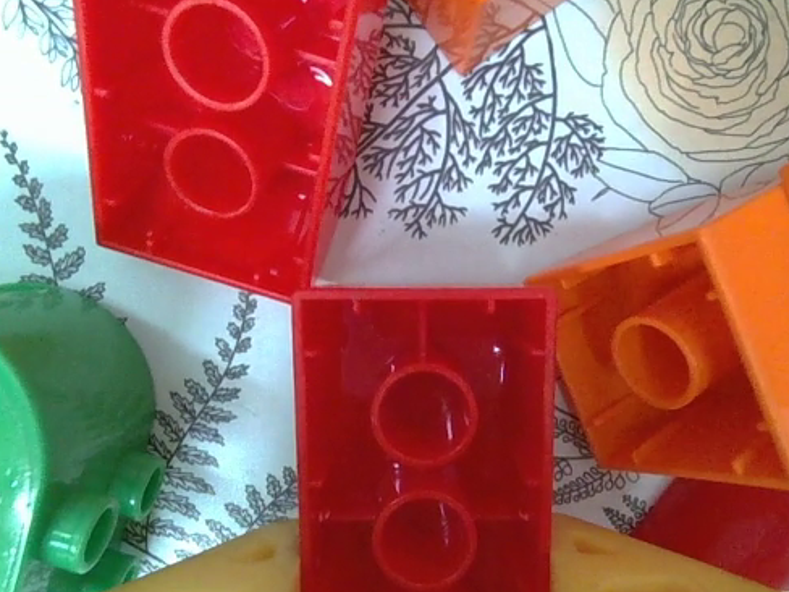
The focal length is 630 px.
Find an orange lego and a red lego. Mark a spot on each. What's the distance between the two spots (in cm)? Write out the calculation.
Orange lego: at (726, 329), depth ~ 7.6 cm
Red lego: at (426, 385), depth ~ 8.0 cm
Gap across the image ~ 3.7 cm
Depth gap = 8.0 - 7.6 = 0.4 cm
Total distance = sqrt(gap across the image**2 + depth gap**2) = sqrt(3.7**2 + 0.4**2) = 3.7 cm
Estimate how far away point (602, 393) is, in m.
0.09
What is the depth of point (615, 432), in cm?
9.1
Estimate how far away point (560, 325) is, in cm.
8.8
